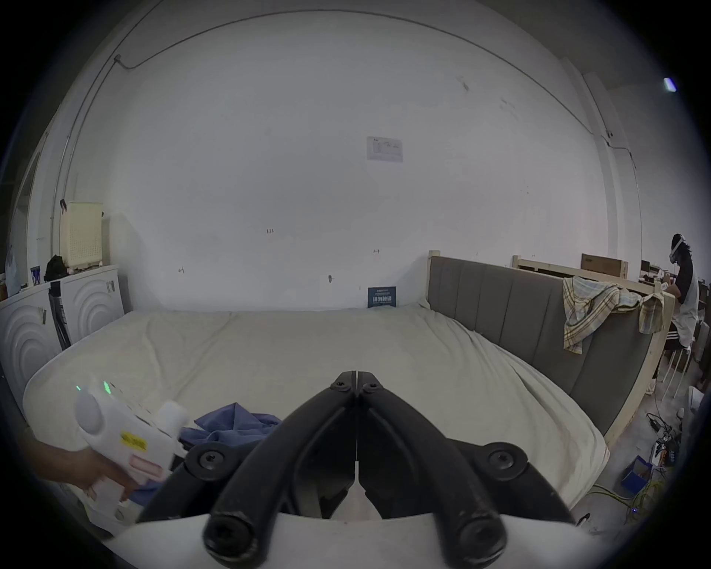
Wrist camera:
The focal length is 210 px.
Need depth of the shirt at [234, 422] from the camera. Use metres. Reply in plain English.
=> The camera is 0.354 metres from the shirt at [234, 422].
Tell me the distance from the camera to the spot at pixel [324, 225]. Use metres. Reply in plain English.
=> Somewhere near 1.147 metres.
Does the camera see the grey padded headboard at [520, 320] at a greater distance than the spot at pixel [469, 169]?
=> no
